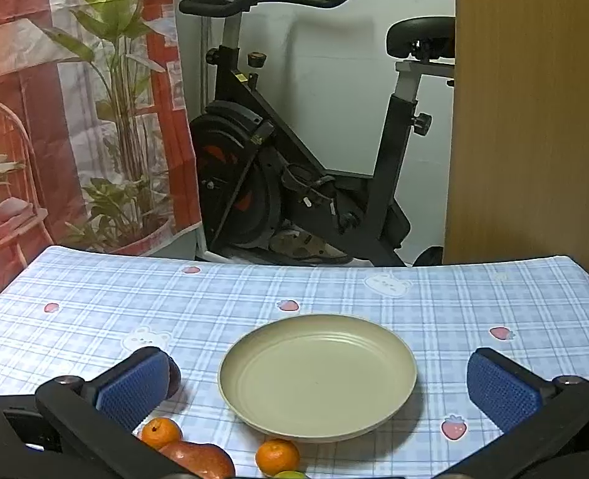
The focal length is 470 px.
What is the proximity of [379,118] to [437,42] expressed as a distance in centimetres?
51.5

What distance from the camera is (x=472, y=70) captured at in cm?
61.9

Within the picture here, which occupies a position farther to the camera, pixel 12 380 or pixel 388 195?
pixel 388 195

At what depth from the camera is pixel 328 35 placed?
1.393 metres

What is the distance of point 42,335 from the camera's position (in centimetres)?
56.2

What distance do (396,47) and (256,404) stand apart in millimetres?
752

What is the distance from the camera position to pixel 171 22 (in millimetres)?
1200

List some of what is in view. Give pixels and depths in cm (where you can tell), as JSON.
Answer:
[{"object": "green fruit", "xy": [289, 475]}, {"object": "red apple", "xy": [200, 459], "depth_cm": 33.3}, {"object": "wooden panel", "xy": [557, 42], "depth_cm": 52.1}, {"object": "blue checked cloth", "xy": [445, 300], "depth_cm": 58.0}, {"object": "empty plate", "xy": [317, 375], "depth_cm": 47.5}]

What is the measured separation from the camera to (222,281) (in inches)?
25.91

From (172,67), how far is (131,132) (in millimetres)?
228

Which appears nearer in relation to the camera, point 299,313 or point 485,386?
point 485,386

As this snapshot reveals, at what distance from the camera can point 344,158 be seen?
5.087ft

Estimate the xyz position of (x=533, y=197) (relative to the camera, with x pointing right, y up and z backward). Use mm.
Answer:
(362, 63, -643)

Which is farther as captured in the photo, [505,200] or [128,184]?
[128,184]

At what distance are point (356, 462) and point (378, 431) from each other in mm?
42

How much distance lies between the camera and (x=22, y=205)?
1.004 meters

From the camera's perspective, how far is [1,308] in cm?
61.9

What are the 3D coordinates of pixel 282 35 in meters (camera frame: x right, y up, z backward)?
(-0.047, 0.693, -1.488)
